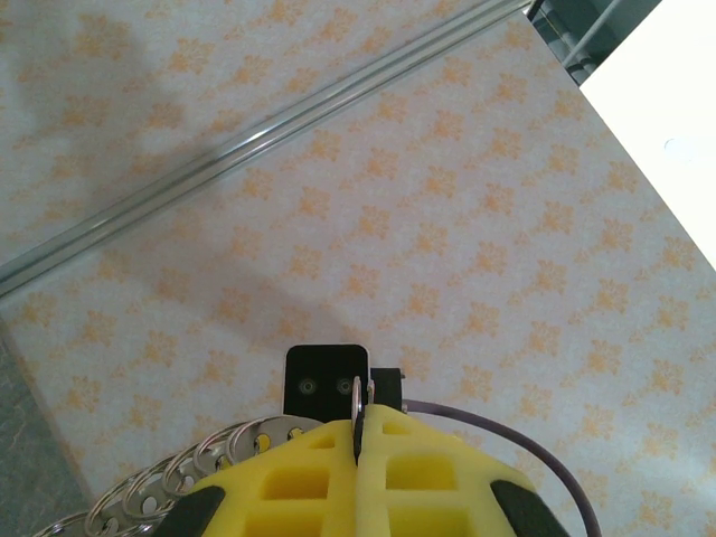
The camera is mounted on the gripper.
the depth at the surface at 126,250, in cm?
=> 65.9
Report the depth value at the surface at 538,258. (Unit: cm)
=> 67.3
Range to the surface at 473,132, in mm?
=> 697
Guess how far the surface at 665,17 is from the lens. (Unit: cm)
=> 167.6
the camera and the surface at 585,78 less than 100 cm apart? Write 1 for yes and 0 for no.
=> 0
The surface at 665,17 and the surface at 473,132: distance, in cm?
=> 159.2
